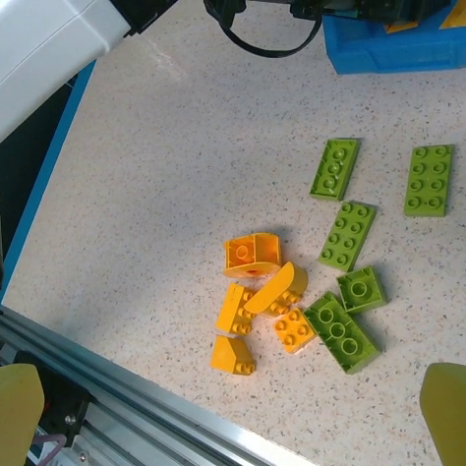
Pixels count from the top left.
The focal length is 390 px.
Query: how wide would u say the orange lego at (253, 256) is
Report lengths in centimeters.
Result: 5.4 centimeters
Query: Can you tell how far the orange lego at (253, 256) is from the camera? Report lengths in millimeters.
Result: 382 millimeters
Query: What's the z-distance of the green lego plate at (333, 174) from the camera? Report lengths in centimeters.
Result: 38.3 centimeters
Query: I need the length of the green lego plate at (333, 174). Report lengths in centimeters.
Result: 6.5 centimeters
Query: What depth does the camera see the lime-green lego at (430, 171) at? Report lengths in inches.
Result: 13.0 inches
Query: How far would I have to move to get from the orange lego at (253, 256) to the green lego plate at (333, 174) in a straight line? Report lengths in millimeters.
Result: 114 millimeters
